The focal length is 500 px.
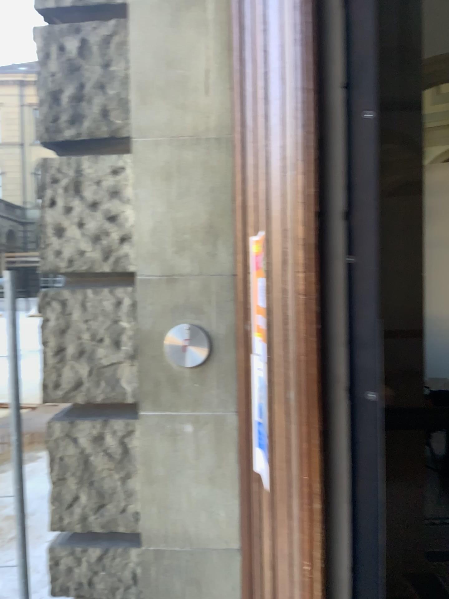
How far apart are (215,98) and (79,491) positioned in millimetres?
1584

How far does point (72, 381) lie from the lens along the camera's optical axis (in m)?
1.96

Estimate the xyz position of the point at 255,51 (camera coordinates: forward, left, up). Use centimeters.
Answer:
(112, -7, 54)

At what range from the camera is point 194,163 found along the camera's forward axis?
184cm

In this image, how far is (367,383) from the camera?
0.52 m

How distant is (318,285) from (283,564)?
0.47 meters

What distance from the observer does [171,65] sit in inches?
72.2

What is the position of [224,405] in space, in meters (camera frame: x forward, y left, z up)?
(1.85, 0.00, -0.41)

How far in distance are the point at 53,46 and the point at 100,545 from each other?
1958mm

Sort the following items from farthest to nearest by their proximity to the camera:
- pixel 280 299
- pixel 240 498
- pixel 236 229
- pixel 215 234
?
pixel 215 234, pixel 240 498, pixel 236 229, pixel 280 299

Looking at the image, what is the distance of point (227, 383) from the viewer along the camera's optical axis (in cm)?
184

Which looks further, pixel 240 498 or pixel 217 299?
pixel 217 299

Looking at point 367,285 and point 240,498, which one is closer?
point 367,285

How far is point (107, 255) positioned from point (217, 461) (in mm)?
880

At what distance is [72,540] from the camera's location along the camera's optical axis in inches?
77.6

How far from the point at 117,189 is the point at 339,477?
1604mm

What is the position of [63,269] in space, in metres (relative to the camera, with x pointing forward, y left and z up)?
(1.97, 0.63, 0.09)

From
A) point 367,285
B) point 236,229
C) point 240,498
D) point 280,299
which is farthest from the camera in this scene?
point 240,498

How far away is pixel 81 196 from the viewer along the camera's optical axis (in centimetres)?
195

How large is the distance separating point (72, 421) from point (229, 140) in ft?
3.98

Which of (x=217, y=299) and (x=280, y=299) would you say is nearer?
(x=280, y=299)

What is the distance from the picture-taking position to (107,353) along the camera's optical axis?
1.94 metres

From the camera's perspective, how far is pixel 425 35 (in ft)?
7.90
